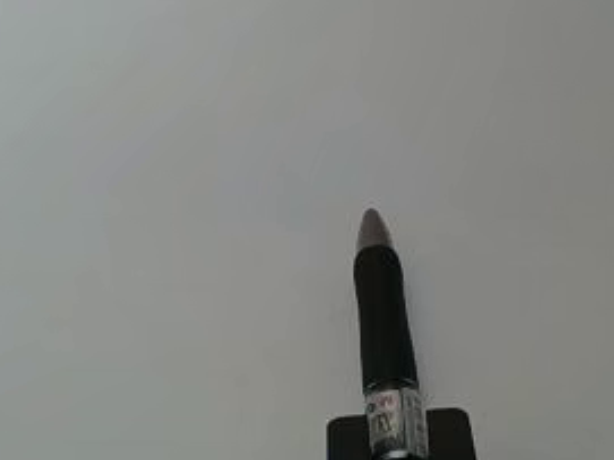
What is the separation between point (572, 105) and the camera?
0.266 meters

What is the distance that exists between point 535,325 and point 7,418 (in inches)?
5.00

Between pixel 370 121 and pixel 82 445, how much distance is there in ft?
0.406

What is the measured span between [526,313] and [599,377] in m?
0.024

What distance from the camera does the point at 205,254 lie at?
24.5cm

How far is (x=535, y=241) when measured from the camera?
23.4 centimetres

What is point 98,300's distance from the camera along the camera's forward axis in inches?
9.38

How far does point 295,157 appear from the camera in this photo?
265 millimetres

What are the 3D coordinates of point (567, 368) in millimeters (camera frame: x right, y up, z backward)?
(61, -32, -207)

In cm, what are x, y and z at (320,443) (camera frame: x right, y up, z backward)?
(0.3, -4.7, -20.5)

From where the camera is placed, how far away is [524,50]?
0.933 ft

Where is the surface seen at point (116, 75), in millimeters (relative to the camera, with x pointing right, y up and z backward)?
(-64, 52, -302)

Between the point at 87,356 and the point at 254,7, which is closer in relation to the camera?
the point at 87,356

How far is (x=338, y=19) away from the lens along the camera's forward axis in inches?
12.11

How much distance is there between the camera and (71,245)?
0.252 meters

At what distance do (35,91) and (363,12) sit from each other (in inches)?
4.52

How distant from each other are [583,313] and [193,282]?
3.92 inches

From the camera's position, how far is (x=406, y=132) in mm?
266

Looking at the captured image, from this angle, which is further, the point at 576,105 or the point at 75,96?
the point at 75,96

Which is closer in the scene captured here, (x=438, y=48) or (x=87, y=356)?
(x=87, y=356)

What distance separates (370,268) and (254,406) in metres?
0.042

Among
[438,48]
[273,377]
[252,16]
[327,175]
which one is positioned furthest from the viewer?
[252,16]

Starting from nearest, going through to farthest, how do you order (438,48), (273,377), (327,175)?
(273,377) → (327,175) → (438,48)
